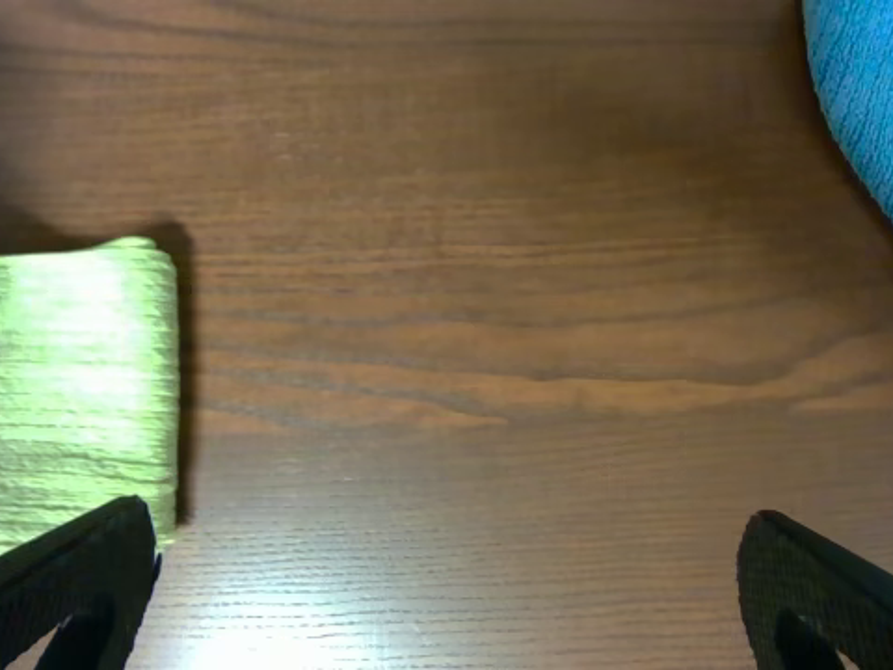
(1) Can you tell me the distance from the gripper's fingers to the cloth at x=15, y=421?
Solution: It measures 26.9 centimetres.
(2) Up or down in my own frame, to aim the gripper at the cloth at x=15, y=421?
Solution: Go down.
